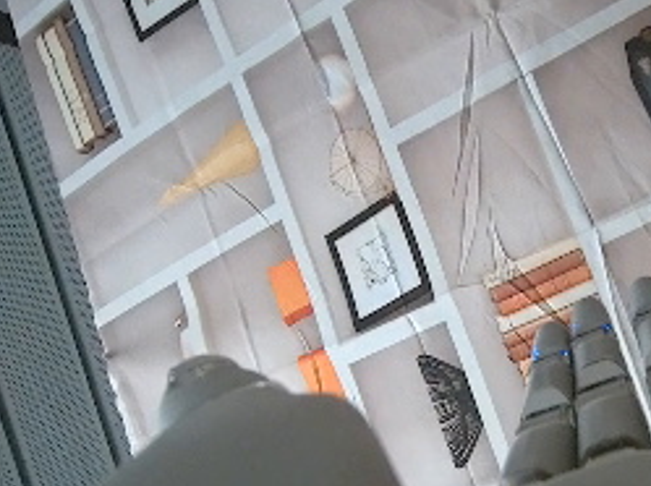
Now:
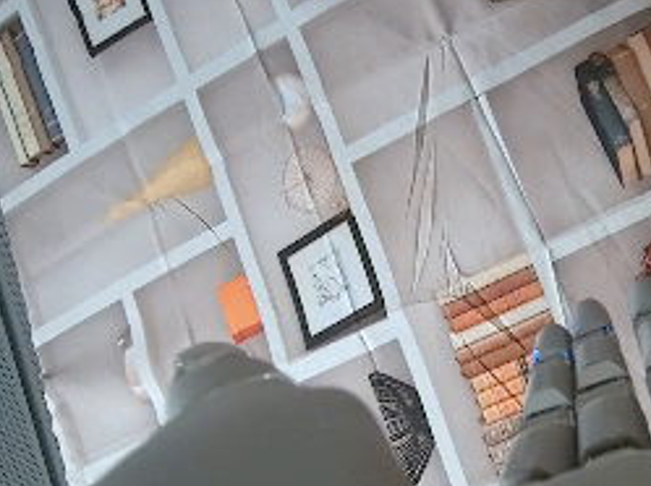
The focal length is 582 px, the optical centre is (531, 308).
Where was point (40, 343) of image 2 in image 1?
[101, 324]
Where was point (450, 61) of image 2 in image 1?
[496, 39]
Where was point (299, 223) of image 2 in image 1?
[346, 206]
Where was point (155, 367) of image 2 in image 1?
[210, 346]
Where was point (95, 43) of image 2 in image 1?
[144, 27]
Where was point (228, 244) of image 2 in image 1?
[277, 227]
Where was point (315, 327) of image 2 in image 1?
[363, 310]
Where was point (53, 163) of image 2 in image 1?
[107, 148]
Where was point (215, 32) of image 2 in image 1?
[260, 14]
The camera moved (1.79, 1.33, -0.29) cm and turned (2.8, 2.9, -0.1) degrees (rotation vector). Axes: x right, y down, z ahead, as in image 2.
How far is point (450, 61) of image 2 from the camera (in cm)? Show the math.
Match in image 1: (496, 39)
Lens distortion: small, but non-square pixels can throw off triangulation
Estimated depth ~ 58.2 cm
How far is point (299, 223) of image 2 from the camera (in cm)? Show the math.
Match in image 1: (346, 206)
Lens distortion: small, but non-square pixels can throw off triangulation
Estimated depth ~ 61.5 cm
